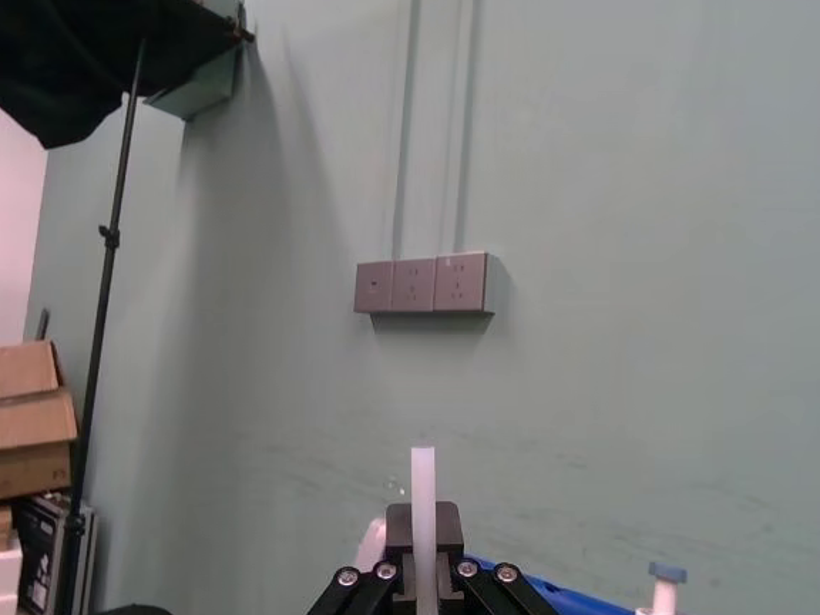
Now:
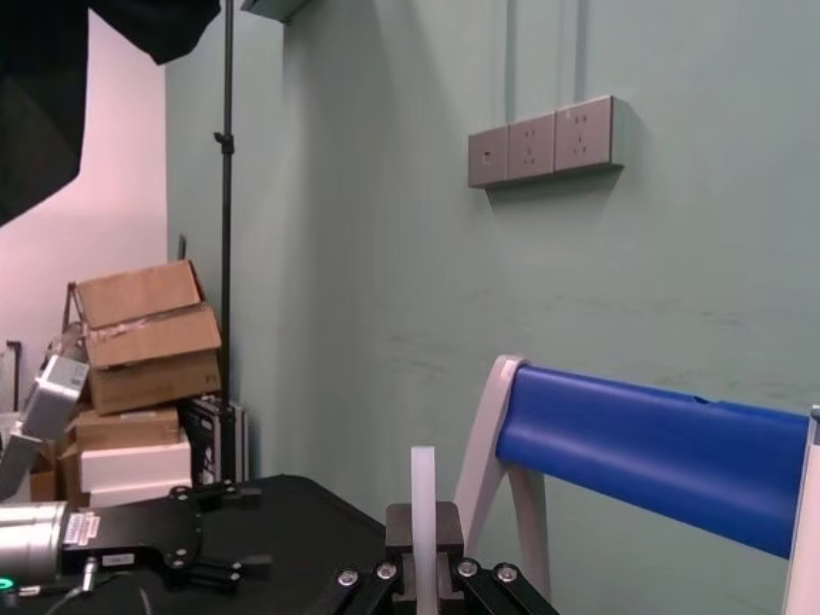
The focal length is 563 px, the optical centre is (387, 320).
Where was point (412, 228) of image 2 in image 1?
[296, 341]
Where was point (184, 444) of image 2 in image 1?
[14, 552]
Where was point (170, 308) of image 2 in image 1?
[20, 393]
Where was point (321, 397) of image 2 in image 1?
[185, 504]
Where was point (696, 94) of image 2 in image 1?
[555, 262]
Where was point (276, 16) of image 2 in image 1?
[179, 113]
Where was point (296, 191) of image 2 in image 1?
[181, 285]
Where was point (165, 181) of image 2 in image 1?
[34, 250]
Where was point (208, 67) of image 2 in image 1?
[99, 145]
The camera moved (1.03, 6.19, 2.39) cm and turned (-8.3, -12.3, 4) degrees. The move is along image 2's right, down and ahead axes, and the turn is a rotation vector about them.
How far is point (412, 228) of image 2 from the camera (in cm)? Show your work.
Same point in image 1: (296, 341)
Lens distortion: small
Corrected for the turn = (296, 341) rotated by (8.3, 12.3, -4) degrees = (416, 261)
Disparity in y = 261 - 228 = 33 px
Pixels from centre = 261 - 320 = -59 px
Depth = (focal length × move down - pixels from centre × move ahead) / disparity = (563 × 6.19 - (-59) × 2.39) / 33 = (3484.97 - (-141.01)) / 33 = 3625.98 / 33 = 109.9 cm
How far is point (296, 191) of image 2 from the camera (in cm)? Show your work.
Same point in image 1: (181, 285)
Lens distortion: small
Corrected for the turn = (181, 285) rotated by (8.3, 12.3, -4) degrees = (303, 216)
Disparity in y = 216 - 191 = 25 px
Pixels from centre = 216 - 320 = -104 px
Depth = (focal length × move down - pixels from centre × move ahead) / disparity = (563 × 6.19 - (-104) × 2.39) / 25 = (3484.97 - (-248.56)) / 25 = 3733.53 / 25 = 149.3 cm
